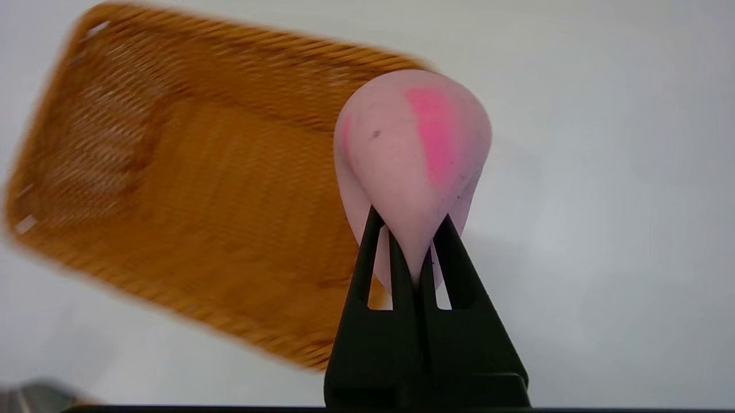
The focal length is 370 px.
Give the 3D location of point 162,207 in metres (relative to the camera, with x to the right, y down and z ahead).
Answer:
(-0.186, -0.001, 0.333)

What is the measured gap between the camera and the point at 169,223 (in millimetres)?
328

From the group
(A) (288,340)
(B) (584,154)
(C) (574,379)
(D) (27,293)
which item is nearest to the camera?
(A) (288,340)

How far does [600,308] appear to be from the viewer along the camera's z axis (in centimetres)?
25.3

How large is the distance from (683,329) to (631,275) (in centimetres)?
4.4

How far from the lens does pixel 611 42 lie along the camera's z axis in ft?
0.946

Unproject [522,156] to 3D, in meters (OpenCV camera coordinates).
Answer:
(0.119, -0.041, 0.285)

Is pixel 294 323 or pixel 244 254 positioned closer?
pixel 294 323

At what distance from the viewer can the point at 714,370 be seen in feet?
0.769

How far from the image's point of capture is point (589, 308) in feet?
0.836

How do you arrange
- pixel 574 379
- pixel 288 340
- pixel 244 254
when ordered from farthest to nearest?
pixel 244 254, pixel 574 379, pixel 288 340

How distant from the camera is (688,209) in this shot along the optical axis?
25.5 centimetres

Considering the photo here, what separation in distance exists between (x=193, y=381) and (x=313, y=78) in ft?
0.849

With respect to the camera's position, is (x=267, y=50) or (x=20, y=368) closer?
(x=267, y=50)

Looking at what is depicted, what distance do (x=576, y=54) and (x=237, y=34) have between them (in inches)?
10.18

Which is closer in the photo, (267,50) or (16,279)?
(267,50)

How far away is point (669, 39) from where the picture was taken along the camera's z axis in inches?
11.03

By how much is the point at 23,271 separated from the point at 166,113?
0.207m

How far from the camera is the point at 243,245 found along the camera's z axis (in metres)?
0.311

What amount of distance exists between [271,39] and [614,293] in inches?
11.51

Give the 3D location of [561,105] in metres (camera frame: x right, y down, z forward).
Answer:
(0.150, -0.080, 0.286)

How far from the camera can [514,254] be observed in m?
0.272

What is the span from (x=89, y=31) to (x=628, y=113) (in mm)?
416
